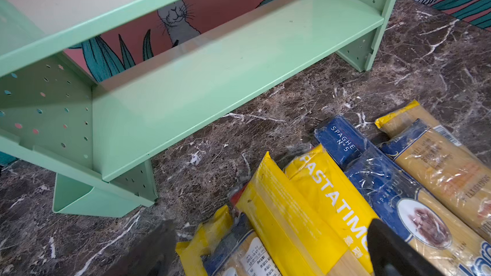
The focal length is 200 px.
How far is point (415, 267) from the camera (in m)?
0.066
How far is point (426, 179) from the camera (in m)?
0.273
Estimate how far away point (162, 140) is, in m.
0.265
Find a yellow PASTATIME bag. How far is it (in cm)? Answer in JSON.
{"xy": [305, 247], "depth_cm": 21.8}
